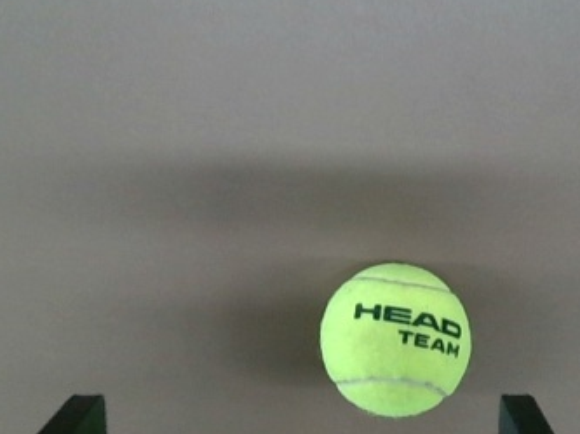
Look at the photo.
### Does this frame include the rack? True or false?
False.

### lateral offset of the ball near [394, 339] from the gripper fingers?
29 millimeters right.

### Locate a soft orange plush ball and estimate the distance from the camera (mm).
I can't answer that: there isn't a soft orange plush ball in the photo.

